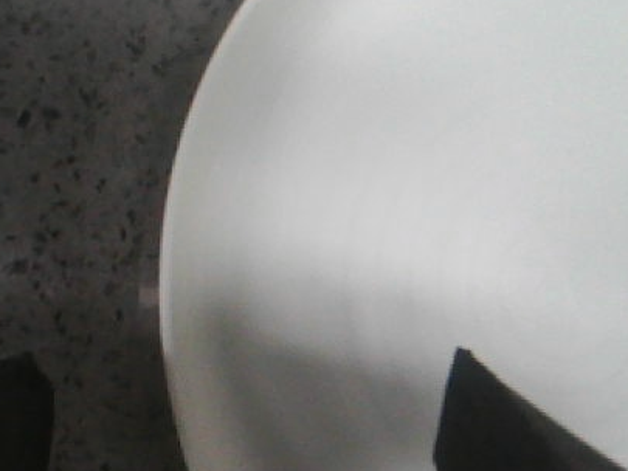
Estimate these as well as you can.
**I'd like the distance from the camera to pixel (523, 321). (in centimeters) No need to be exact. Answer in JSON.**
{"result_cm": 17}

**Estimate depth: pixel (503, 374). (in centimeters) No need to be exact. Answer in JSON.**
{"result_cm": 16}

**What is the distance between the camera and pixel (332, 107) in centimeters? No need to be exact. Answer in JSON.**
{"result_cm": 16}

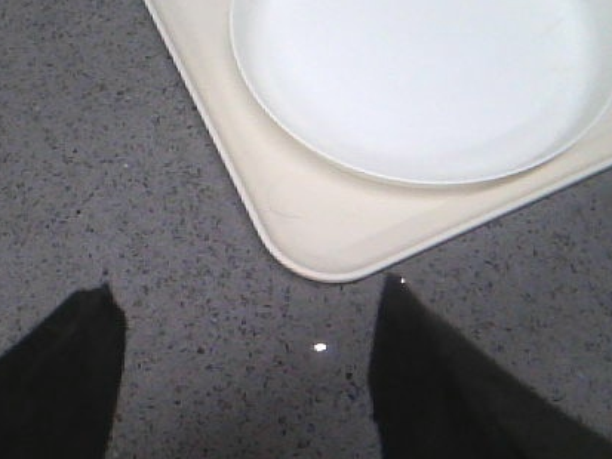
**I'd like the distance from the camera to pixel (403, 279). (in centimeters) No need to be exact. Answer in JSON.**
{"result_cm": 31}

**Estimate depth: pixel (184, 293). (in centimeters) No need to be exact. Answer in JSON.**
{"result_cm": 31}

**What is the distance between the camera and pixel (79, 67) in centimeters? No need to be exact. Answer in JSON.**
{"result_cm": 35}

